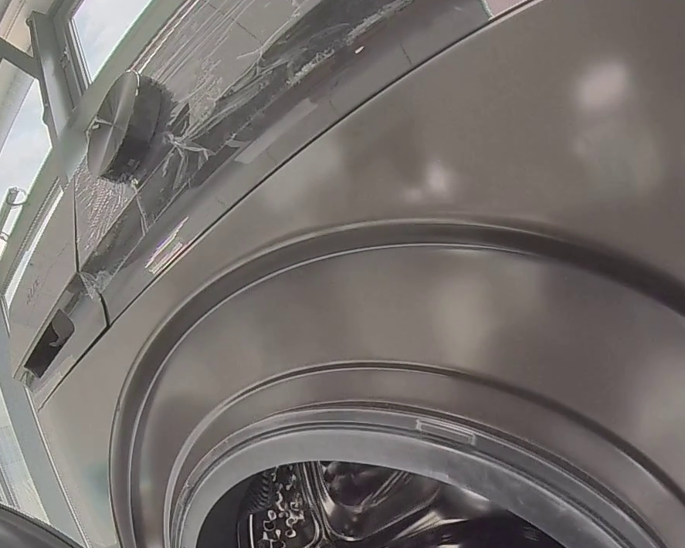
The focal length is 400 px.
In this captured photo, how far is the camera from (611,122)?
0.349 feet

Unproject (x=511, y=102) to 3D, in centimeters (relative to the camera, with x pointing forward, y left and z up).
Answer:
(11.9, -5.1, 5.4)

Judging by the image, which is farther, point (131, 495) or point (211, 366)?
point (131, 495)

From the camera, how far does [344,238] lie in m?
0.149

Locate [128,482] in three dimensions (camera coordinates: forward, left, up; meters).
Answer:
(0.235, 0.155, -0.144)

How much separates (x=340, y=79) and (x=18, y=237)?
100.64 inches

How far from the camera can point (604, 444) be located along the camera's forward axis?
0.364 ft

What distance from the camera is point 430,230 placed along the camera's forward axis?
0.134 metres

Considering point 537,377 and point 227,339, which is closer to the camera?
point 537,377

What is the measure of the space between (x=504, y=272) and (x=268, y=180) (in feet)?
0.307

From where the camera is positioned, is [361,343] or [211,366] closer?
[361,343]

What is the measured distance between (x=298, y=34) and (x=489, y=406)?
0.487ft

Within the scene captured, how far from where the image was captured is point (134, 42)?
55.67 inches

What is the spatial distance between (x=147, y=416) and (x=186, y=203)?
5.31 inches

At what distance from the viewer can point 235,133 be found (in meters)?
0.164

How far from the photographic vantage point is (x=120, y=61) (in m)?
1.449

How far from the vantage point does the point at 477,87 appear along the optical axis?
124mm

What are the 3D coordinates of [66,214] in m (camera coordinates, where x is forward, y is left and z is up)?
(0.254, 0.193, 0.054)

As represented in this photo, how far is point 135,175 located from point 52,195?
2.067 meters

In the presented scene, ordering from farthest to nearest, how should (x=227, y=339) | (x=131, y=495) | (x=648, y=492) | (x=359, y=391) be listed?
(x=131, y=495), (x=227, y=339), (x=359, y=391), (x=648, y=492)

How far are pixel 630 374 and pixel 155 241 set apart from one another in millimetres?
205

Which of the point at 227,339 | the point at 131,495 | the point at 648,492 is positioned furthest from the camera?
the point at 131,495

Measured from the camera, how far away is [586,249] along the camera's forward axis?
0.112 m
